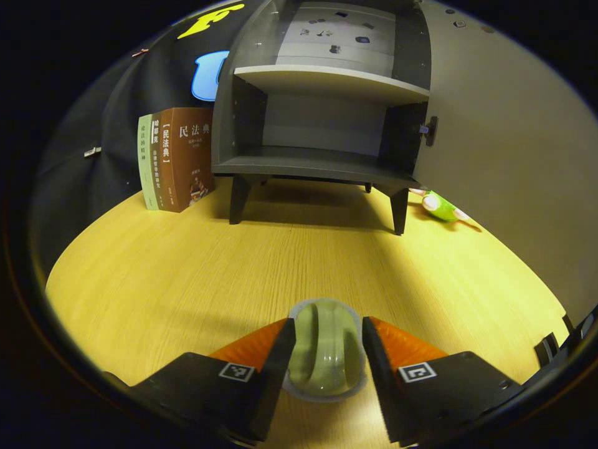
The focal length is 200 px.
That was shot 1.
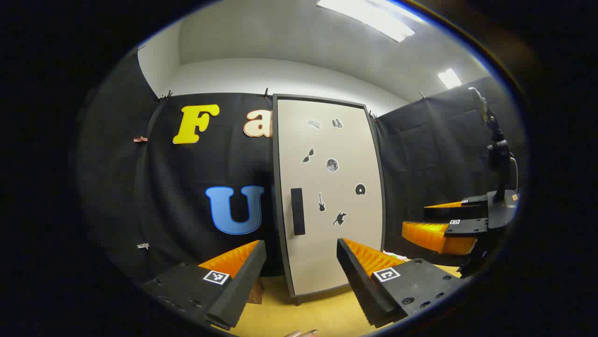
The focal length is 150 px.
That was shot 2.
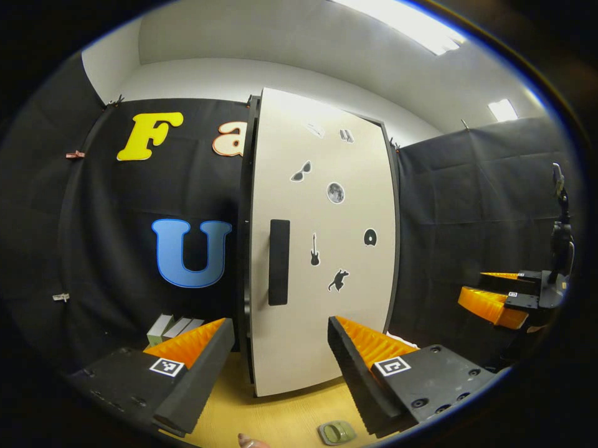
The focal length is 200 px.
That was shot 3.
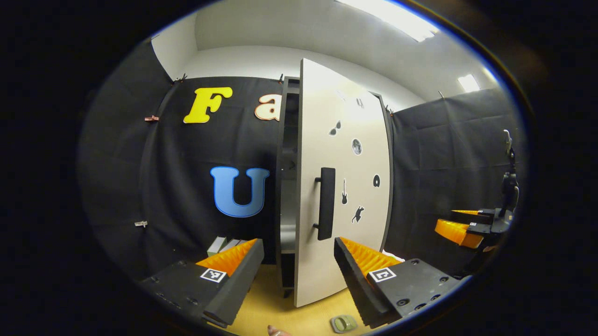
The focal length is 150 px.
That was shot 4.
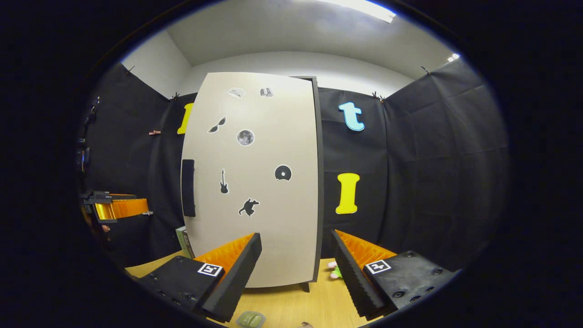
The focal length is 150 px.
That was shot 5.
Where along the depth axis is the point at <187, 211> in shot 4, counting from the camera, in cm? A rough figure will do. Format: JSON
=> {"estimate_cm": 66}
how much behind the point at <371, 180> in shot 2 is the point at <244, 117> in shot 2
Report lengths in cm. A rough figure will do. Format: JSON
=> {"estimate_cm": 41}
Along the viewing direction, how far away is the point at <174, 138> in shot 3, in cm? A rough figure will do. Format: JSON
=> {"estimate_cm": 71}
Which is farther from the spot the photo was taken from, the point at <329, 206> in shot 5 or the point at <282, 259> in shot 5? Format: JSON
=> {"estimate": "point at <329, 206> in shot 5"}
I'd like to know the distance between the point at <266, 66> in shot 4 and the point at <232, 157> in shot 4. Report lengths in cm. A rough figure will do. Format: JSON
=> {"estimate_cm": 89}
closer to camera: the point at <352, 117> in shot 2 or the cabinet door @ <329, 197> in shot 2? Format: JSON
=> {"estimate": "cabinet door @ <329, 197> in shot 2"}
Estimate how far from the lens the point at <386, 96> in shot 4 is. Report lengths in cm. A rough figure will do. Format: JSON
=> {"estimate_cm": 124}
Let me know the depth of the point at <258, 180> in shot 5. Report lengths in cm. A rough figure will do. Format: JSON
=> {"estimate_cm": 36}
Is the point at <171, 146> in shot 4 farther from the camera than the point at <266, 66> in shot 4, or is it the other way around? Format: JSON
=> {"estimate": "point at <266, 66> in shot 4"}
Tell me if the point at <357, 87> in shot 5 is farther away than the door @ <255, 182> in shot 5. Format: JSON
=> {"estimate": true}
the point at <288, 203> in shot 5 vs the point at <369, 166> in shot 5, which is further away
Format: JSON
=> {"estimate": "point at <369, 166> in shot 5"}
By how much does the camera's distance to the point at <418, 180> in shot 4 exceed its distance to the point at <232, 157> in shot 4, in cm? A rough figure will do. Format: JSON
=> {"estimate_cm": 16}
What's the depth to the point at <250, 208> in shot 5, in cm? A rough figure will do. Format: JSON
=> {"estimate_cm": 35}
